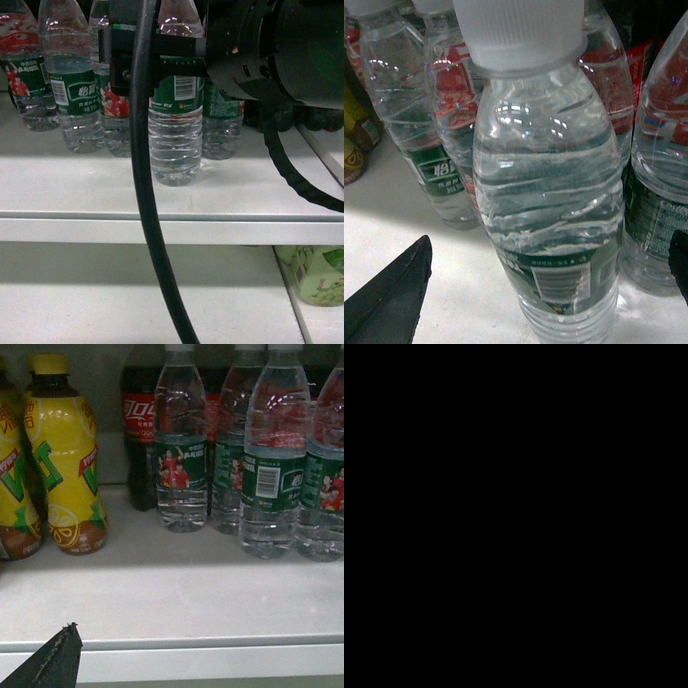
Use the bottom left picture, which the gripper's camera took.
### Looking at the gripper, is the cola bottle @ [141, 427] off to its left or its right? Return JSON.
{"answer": "left"}

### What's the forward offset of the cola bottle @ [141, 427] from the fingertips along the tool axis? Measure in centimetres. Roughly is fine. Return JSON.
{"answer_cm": 40}

